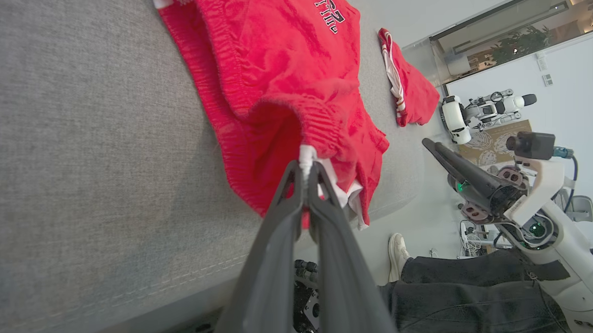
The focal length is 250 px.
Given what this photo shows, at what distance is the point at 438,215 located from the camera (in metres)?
1.909

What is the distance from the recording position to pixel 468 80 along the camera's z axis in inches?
117.78

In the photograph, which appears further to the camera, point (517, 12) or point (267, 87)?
point (517, 12)

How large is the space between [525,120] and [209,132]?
359.4 centimetres

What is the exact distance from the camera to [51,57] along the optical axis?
10.5 cm

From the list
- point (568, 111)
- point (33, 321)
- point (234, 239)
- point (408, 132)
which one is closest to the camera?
point (33, 321)

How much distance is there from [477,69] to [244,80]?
387.3cm

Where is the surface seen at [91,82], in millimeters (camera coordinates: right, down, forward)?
(-101, -42, 116)

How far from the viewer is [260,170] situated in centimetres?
16.6

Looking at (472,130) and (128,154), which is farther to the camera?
(472,130)

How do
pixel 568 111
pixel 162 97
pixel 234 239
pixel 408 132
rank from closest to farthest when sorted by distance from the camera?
pixel 162 97, pixel 234 239, pixel 408 132, pixel 568 111

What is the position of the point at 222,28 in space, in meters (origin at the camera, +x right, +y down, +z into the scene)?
(-0.048, -0.089, 0.154)

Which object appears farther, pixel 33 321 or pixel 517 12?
pixel 517 12

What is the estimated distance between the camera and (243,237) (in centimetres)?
18.7

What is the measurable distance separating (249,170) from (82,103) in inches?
3.71

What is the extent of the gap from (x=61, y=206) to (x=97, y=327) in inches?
2.51

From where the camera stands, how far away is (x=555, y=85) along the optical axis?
2.508 meters

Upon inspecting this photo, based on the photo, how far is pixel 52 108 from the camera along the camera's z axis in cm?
10.4

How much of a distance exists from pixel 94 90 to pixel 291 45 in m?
0.154

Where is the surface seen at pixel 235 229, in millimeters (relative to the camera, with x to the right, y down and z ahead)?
(-45, 46, 181)

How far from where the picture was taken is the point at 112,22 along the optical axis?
0.406 ft

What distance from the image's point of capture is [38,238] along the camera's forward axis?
101mm

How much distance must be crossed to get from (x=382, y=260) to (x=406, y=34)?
0.997m
